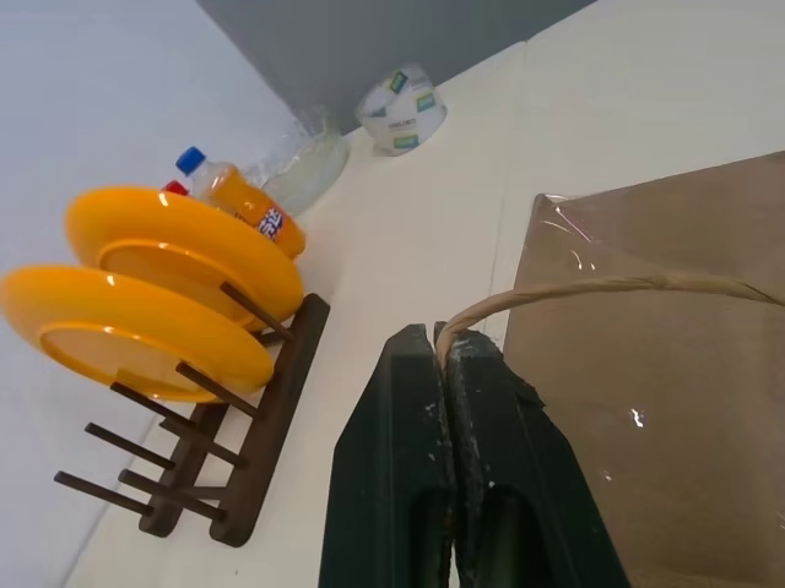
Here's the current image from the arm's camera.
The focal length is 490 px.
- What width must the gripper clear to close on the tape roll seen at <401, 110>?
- approx. 0.084 metres
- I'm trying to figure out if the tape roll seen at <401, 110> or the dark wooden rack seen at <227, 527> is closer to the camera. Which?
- the dark wooden rack
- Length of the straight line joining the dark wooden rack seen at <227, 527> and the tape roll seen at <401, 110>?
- approx. 0.422 metres
